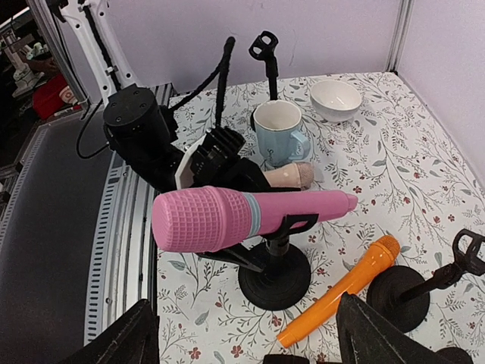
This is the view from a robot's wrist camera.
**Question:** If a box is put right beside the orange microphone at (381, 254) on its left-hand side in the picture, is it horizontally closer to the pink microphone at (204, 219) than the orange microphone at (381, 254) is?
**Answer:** Yes.

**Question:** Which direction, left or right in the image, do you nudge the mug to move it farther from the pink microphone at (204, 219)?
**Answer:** Right.

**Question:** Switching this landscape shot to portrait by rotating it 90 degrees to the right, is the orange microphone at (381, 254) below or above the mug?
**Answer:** Below.

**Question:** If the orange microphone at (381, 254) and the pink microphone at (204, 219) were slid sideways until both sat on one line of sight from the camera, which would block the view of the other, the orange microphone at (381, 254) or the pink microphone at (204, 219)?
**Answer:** The pink microphone.

